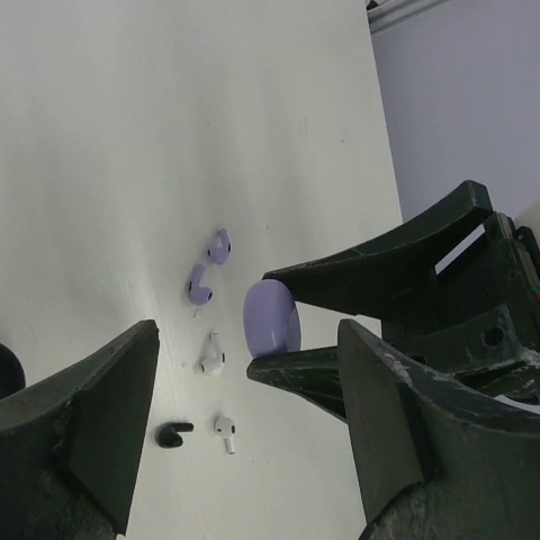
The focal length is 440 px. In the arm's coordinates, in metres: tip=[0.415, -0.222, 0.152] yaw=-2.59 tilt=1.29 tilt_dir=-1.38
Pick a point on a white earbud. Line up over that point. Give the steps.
White earbud: at (214, 362)
Going straight down, the gripper lands at: (44, 344)
Gap right in the picture: about 0.127 m
Gap up in the picture: about -0.008 m
Picture right, in the arm's axes = (cos(yaw), sin(yaw)) = (cos(-2.59), sin(-2.59)) = (-0.852, -0.524)
Picture up, in the arm's axes = (-sin(yaw), cos(yaw)) = (0.524, -0.852)
Move = gap right * picture right + gap up * picture up = 0.127 * (-0.852, -0.524) + (-0.008) * (0.524, -0.852) = (-0.112, -0.060) m
New position = tip + move = (0.415, -0.222) + (-0.112, -0.060) = (0.303, -0.282) m
Distance to move = sqrt((-0.112)^2 + (-0.060)^2) = 0.127 m
Lined up to begin with (within 0.02 m)? 0.127 >= 0.02, so no
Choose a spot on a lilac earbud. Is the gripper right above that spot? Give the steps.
Lilac earbud: at (198, 295)
Going straight down, the gripper lands at: (44, 344)
Gap right in the picture: about 0.107 m
Gap up in the picture: about 0.040 m
Picture right, in the arm's axes = (cos(yaw), sin(yaw)) = (cos(-2.59), sin(-2.59)) = (-0.852, -0.524)
Picture up, in the arm's axes = (-sin(yaw), cos(yaw)) = (0.524, -0.852)
Move = gap right * picture right + gap up * picture up = 0.107 * (-0.852, -0.524) + 0.040 * (0.524, -0.852) = (-0.070, -0.090) m
New position = tip + move = (0.415, -0.222) + (-0.070, -0.090) = (0.345, -0.312) m
Distance to move = sqrt((-0.070)^2 + (-0.090)^2) = 0.114 m
Lined up (within 0.02 m)? 0.114 >= 0.02, so no
